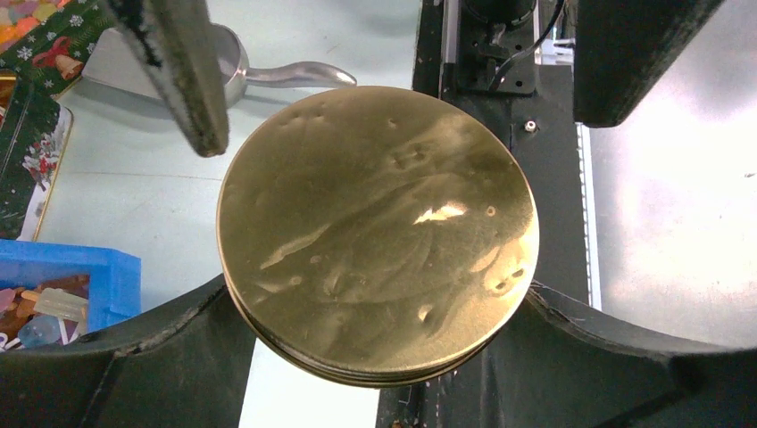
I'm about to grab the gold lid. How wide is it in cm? 7.8
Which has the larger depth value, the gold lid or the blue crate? blue crate
